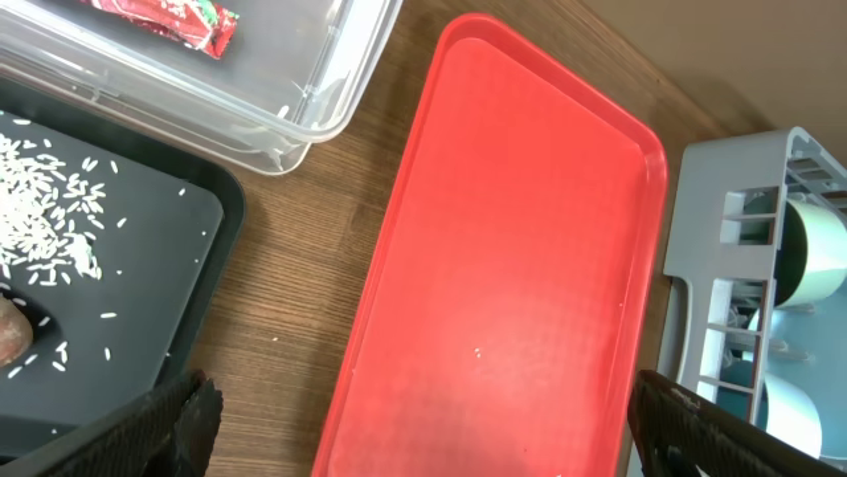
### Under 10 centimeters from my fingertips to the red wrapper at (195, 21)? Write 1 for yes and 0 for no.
0

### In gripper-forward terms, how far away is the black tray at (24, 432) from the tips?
8.4 centimeters.

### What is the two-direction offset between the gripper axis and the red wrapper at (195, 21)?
Left: 13.4 centimeters, then up: 7.7 centimeters.

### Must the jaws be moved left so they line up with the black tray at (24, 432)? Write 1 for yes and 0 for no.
1

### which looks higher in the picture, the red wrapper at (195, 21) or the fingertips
The red wrapper at (195, 21).

